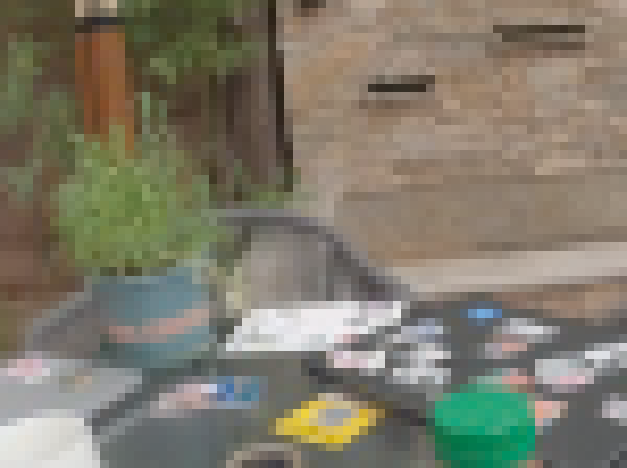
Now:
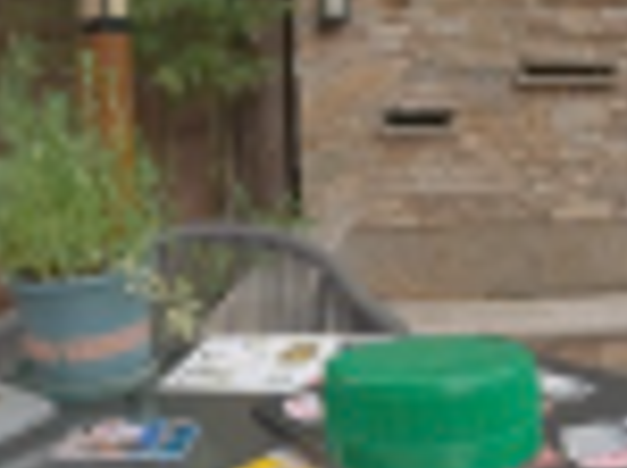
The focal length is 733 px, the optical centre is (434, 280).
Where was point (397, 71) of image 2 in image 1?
[376, 42]
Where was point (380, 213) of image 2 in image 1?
[369, 178]
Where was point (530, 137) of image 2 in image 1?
[507, 98]
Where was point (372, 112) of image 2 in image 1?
[355, 83]
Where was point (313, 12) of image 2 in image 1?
out of view
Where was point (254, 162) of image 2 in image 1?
[246, 138]
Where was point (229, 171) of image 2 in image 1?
[223, 148]
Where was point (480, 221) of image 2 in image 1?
[465, 180]
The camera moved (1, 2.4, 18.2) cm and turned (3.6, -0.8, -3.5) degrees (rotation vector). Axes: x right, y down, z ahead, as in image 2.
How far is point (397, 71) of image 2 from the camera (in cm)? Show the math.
Match in image 1: (376, 42)
Lens distortion: too large to triangulate
Depth ~ 332.2 cm
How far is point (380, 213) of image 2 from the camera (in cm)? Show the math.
Match in image 1: (369, 178)
Lens distortion: small
Without the rotation = (369, 178) rotated by (-3.6, 0.8, 3.5) degrees = (385, 221)
Parallax in y = 221 - 213 = 8 px, too small to triangulate
Depth ~ 348.5 cm
